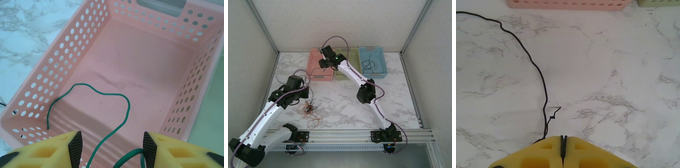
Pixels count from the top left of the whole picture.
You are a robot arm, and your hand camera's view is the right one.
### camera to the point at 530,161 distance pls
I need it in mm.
approximately 72 mm

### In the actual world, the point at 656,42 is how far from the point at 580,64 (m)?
approximately 0.143 m

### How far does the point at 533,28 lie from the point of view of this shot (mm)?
approximately 295 mm

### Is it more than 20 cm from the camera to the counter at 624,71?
yes

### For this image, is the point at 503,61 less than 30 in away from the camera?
yes

